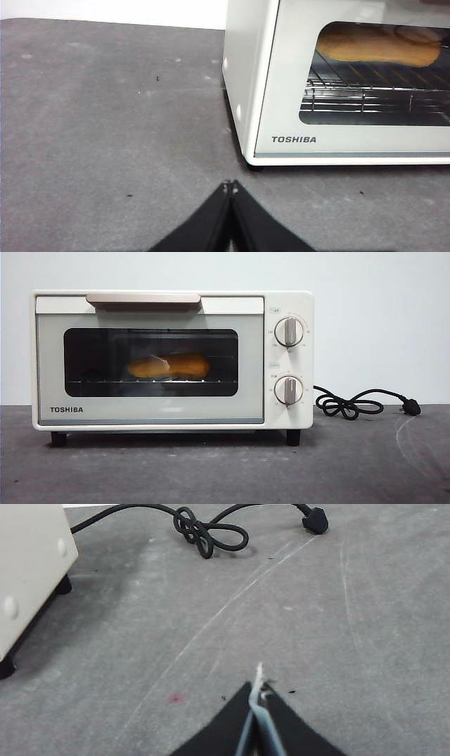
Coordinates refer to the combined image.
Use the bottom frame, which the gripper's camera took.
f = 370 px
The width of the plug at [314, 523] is 4 cm.
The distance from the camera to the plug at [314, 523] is 53 cm.
